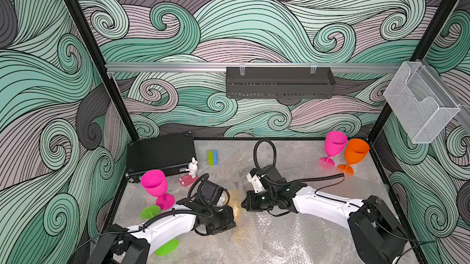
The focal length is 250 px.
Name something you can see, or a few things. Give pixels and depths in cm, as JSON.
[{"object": "bubble wrapped orange glass", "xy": [356, 150], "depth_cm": 97.9}, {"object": "black ribbed case", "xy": [172, 152], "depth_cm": 119.7}]
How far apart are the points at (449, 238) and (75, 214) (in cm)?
125.0
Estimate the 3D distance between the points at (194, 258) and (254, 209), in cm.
28.2
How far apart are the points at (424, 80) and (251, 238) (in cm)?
82.2
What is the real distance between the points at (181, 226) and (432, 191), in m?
0.882
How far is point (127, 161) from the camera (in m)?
1.075
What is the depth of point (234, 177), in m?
1.084
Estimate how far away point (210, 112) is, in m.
1.165
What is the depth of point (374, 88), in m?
1.064
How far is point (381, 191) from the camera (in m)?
1.035
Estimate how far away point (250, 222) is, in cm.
84.7
